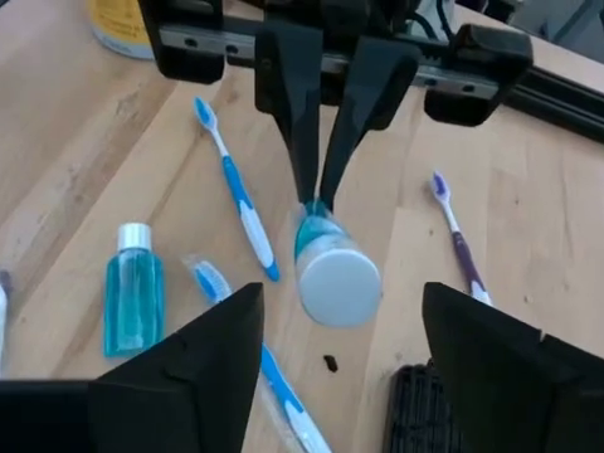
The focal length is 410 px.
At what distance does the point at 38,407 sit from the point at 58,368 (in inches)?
10.29

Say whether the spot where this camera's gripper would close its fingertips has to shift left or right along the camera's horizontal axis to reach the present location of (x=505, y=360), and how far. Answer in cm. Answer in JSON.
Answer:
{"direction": "right", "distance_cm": 2.4}

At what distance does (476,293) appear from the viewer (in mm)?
339

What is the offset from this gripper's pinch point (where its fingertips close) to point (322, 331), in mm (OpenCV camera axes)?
(4, 59, 192)

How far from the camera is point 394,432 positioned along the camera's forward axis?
0.27m

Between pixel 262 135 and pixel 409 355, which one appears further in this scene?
pixel 262 135

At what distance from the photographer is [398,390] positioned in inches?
11.00

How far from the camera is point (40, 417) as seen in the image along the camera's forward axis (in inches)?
1.38

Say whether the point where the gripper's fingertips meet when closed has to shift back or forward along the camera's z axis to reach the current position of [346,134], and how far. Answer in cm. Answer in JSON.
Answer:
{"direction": "forward", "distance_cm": 6.6}

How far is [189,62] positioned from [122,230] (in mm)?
134

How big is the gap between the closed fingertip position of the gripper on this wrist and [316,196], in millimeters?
71

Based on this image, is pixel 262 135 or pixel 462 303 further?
pixel 262 135

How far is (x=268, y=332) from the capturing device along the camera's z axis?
291 millimetres

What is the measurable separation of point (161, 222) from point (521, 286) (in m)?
0.32

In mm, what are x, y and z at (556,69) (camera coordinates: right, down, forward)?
(357, -219, 563)

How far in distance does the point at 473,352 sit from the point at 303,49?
0.14 m

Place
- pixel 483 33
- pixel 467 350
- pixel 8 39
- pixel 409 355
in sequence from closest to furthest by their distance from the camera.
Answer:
pixel 467 350 → pixel 483 33 → pixel 409 355 → pixel 8 39

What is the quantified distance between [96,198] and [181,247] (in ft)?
0.25

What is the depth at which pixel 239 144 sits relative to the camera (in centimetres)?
37.3

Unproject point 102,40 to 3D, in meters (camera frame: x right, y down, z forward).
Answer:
(-0.191, -0.178, 0.388)

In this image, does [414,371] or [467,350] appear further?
[414,371]

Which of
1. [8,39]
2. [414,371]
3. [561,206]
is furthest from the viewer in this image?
[561,206]

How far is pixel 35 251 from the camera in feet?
0.93

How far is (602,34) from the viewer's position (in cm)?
256.0

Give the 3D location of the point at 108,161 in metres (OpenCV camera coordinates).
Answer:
(-0.158, -0.053, 0.332)

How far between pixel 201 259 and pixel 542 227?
1.098 feet

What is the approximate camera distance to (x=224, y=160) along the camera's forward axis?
1.156 feet
